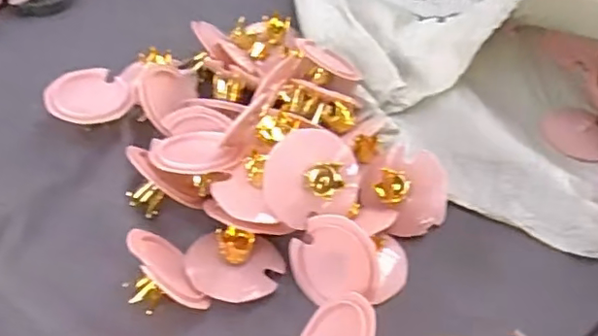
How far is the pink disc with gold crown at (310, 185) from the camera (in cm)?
44.6
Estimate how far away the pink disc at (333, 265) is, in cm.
44.7
